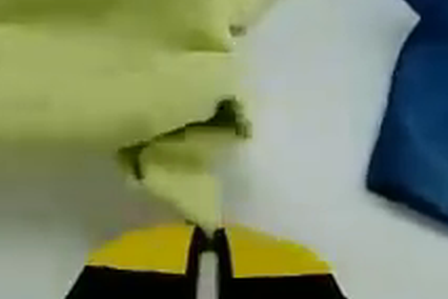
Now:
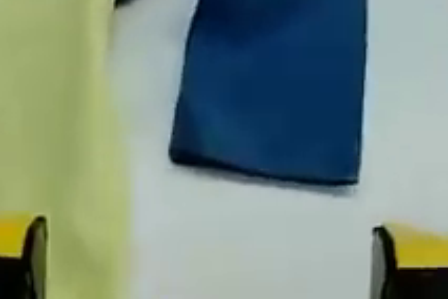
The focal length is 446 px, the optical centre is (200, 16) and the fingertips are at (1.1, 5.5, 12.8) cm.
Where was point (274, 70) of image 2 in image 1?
out of view
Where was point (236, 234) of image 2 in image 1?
[421, 288]
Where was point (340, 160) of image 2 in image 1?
out of view
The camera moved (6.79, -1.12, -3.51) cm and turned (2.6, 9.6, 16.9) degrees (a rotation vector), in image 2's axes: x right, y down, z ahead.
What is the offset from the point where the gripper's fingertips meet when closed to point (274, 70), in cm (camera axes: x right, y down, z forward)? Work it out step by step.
In image 1: out of view, so can't triangulate
Depth ~ 21.9 cm
Right of the camera = (x - centre x) * depth / focal length = (274 - 200) * 21.9 / 446 = 3.6 cm
Down from the camera = (y - centre y) * depth / focal length = (70 - 16) * 21.9 / 446 = 2.7 cm
Offset = (right, down, depth) - fingertips = (3.6, 2.7, 21.9) - (1.1, 5.5, 12.8) = (2.5, -2.8, 9.1) cm
Would closing now pinch that exact spot? no
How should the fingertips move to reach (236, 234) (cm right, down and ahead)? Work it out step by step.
In image 1: (421, 288)
Lens distortion: too large to triangulate
Depth ~ 16.7 cm
Right of the camera ~ 1.5 cm
Down from the camera ~ 8.9 cm
Offset = (right, down, depth) - fingertips = (1.5, 8.9, 16.7) - (1.1, 5.5, 12.8) = (0.4, 3.4, 3.9) cm
Would closing now pinch that exact spot? no
